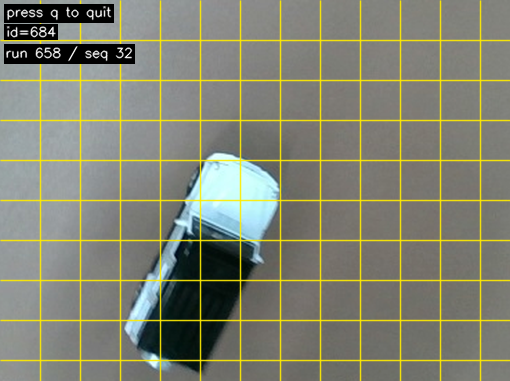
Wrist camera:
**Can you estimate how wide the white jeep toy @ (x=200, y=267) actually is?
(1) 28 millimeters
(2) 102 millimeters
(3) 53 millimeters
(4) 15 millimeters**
3

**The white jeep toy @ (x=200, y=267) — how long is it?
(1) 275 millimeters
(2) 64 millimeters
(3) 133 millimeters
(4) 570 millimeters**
3

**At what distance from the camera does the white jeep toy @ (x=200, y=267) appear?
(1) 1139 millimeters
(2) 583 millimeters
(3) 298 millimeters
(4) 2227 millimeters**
3

